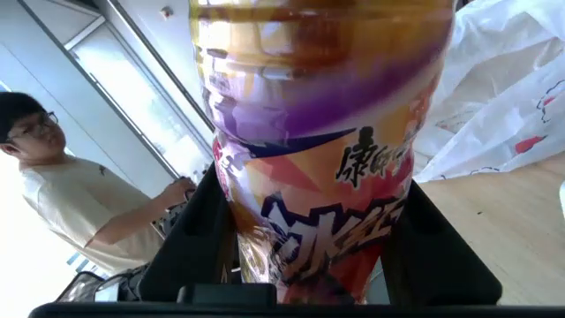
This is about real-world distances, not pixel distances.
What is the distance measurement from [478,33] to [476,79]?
0.241 ft

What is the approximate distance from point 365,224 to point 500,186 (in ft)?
1.02

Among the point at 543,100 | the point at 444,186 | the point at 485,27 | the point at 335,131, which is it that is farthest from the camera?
the point at 485,27

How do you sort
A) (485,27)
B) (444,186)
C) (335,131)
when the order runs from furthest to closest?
(485,27) → (444,186) → (335,131)

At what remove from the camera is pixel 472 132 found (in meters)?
0.33

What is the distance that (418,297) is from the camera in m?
0.07

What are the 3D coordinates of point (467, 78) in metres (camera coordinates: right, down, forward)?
(0.324, -0.139, 0.498)

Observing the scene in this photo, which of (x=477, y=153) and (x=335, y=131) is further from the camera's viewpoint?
(x=477, y=153)

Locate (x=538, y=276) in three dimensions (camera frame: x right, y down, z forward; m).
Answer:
(0.200, 0.093, 0.223)

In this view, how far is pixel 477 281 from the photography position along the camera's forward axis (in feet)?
0.22

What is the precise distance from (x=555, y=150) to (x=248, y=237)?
35.3 centimetres

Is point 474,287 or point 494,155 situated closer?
point 474,287

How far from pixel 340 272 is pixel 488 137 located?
32.1 centimetres

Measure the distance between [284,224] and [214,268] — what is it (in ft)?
0.07

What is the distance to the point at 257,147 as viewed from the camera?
6.7cm

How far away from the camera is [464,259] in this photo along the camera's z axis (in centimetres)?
7.1

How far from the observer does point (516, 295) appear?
8.77 inches

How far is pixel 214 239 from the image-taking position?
0.254 ft

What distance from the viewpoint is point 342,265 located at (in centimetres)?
8.5

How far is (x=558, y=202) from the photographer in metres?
0.26

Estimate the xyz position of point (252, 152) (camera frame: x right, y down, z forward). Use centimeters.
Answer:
(-0.7, -0.1, 6.9)

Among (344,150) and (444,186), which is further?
(444,186)

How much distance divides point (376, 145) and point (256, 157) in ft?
0.09
